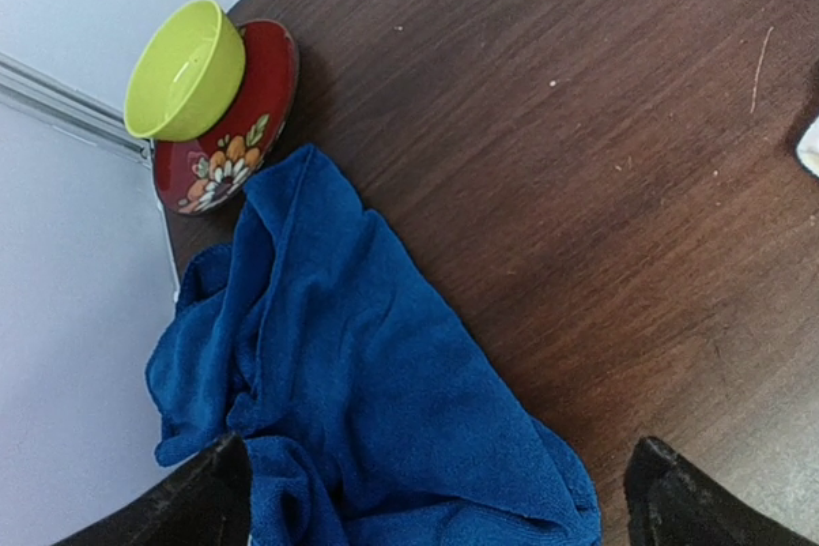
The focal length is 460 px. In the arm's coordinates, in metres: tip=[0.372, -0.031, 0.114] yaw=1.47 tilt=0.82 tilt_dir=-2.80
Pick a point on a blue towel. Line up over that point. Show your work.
Blue towel: at (310, 345)
Where the gripper would land: (524, 429)
Offset right in the image ~ -0.102 m
Offset up in the image ~ 0.033 m
Image right, in the arm's axes = (cos(yaw), sin(yaw)) = (cos(1.47), sin(1.47)) = (0.101, 0.995)
Image up, in the arm's axes = (-sin(yaw), cos(yaw)) = (-0.995, 0.101)
Move = offset right * image right + offset up * image up = -0.102 * (0.101, 0.995) + 0.033 * (-0.995, 0.101) = (-0.043, -0.098) m
Target = tip + move = (0.372, -0.031) + (-0.043, -0.098) = (0.329, -0.129) m
Distance to move = sqrt((-0.043)**2 + (-0.098)**2) = 0.107 m
Lined up before the move (within 0.02 m)? 0.107 >= 0.02, so no
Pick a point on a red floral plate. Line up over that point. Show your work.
Red floral plate: at (199, 172)
Where the gripper would land: (524, 429)
Offset right in the image ~ -0.232 m
Offset up in the image ~ 0.154 m
Image right, in the arm's axes = (cos(yaw), sin(yaw)) = (cos(1.47), sin(1.47)) = (0.101, 0.995)
Image up, in the arm's axes = (-sin(yaw), cos(yaw)) = (-0.995, 0.101)
Move = offset right * image right + offset up * image up = -0.232 * (0.101, 0.995) + 0.154 * (-0.995, 0.101) = (-0.177, -0.215) m
Target = tip + move = (0.372, -0.031) + (-0.177, -0.215) = (0.195, -0.246) m
Distance to move = sqrt((-0.177)**2 + (-0.215)**2) = 0.278 m
Lined up before the move (within 0.02 m)? 0.278 >= 0.02, so no
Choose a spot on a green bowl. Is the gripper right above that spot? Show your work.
Green bowl: at (184, 45)
Where the gripper would land: (524, 429)
Offset right in the image ~ -0.244 m
Offset up in the image ~ 0.254 m
Image right, in the arm's axes = (cos(yaw), sin(yaw)) = (cos(1.47), sin(1.47)) = (0.101, 0.995)
Image up, in the arm's axes = (-sin(yaw), cos(yaw)) = (-0.995, 0.101)
Move = offset right * image right + offset up * image up = -0.244 * (0.101, 0.995) + 0.254 * (-0.995, 0.101) = (-0.277, -0.217) m
Target = tip + move = (0.372, -0.031) + (-0.277, -0.217) = (0.095, -0.248) m
Distance to move = sqrt((-0.277)**2 + (-0.217)**2) = 0.352 m
Lined up (within 0.02 m)? 0.352 >= 0.02, so no
